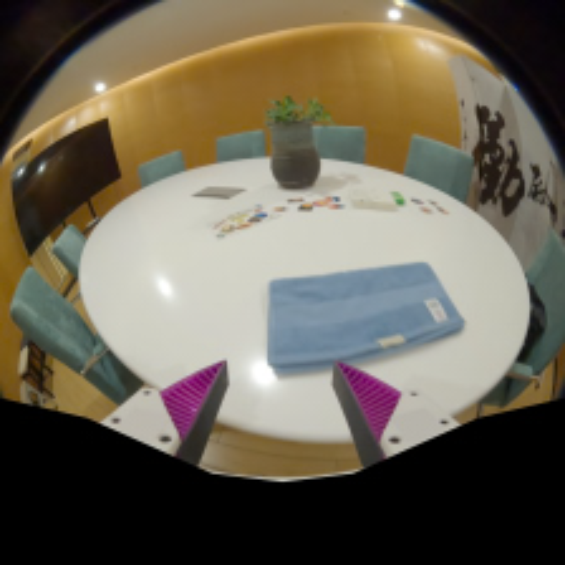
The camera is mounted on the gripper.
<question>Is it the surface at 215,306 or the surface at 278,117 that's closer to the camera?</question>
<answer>The surface at 215,306 is nearer.</answer>
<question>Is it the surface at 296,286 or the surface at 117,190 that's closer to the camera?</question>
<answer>The surface at 296,286 is nearer.</answer>
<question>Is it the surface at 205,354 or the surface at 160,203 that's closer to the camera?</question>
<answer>The surface at 205,354 is nearer.</answer>
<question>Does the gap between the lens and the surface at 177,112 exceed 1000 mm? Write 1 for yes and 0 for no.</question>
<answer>1</answer>
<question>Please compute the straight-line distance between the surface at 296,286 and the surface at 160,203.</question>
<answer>Straight line: 1070 mm.</answer>
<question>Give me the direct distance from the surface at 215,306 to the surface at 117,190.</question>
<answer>roughly 4025 mm</answer>
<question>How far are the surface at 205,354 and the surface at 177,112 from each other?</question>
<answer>About 3603 mm.</answer>
